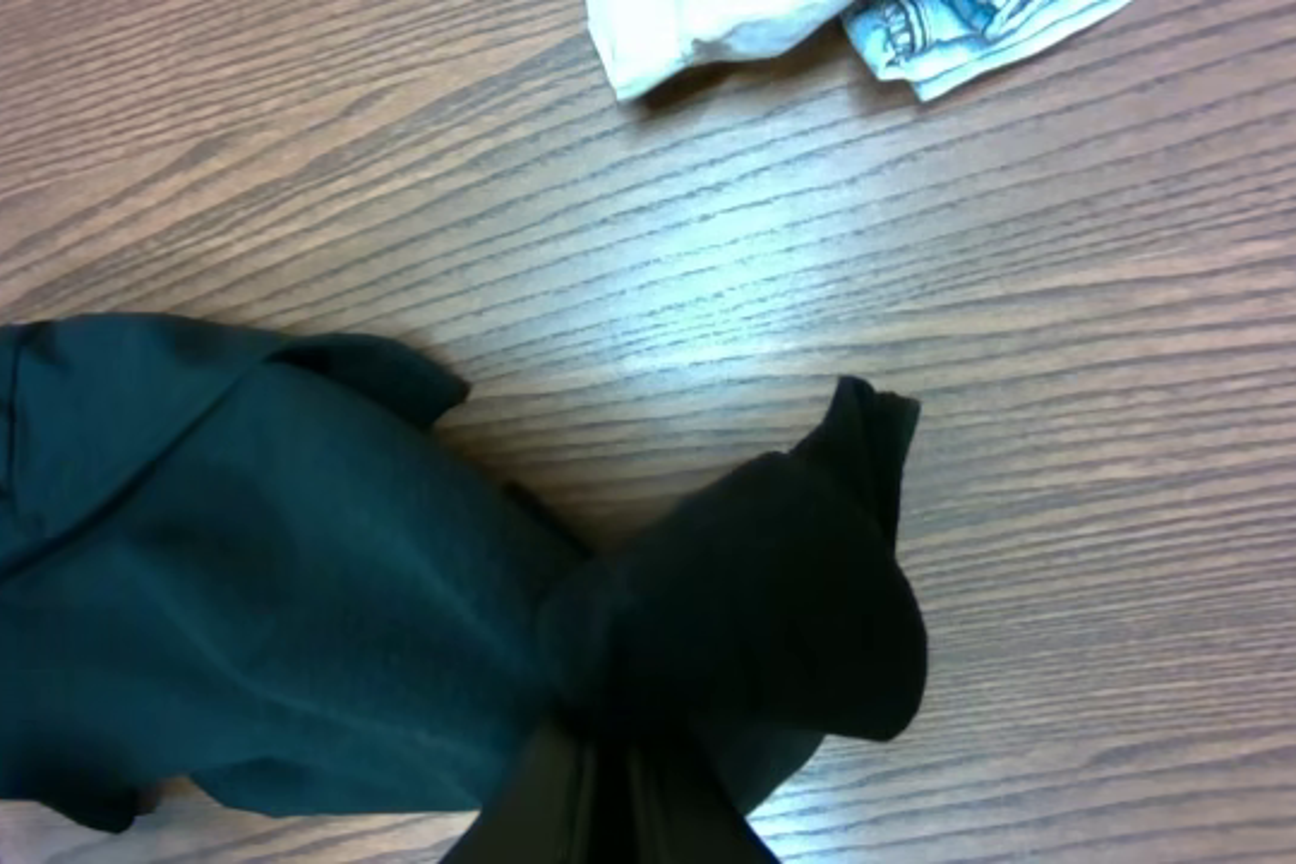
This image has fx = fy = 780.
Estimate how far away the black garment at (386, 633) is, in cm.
30.8
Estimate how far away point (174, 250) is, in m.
0.319
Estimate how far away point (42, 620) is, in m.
0.324
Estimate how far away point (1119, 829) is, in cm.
27.3
